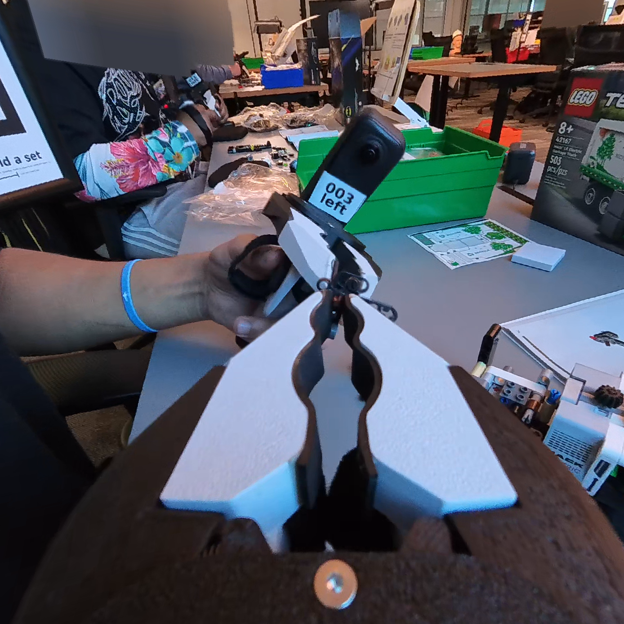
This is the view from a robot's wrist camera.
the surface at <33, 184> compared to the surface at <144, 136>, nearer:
surface at <33, 184>
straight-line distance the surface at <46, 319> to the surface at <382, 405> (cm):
39.7
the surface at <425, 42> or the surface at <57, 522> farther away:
surface at <425, 42>
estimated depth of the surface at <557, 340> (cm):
31.9
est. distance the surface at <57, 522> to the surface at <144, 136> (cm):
89.4
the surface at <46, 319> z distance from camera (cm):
37.3
